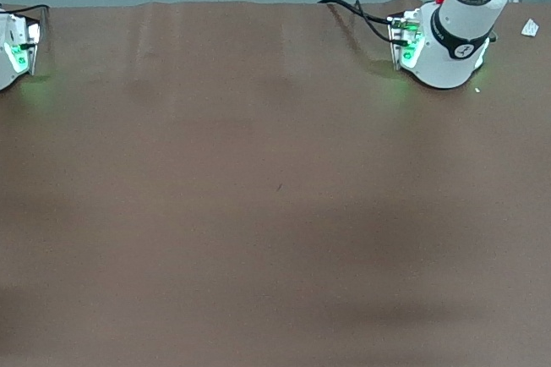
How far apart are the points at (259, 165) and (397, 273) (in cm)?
37.0
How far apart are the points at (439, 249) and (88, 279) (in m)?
0.716
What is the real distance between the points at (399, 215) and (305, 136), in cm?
26.7
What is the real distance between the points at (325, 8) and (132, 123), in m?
0.563
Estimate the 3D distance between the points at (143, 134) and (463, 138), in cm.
70.6
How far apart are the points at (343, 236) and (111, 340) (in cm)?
51.6
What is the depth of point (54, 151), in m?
1.238
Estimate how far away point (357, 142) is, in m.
1.223
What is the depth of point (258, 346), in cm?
107.4
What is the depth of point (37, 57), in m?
1.332
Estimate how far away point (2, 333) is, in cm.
109.7
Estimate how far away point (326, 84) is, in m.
1.287
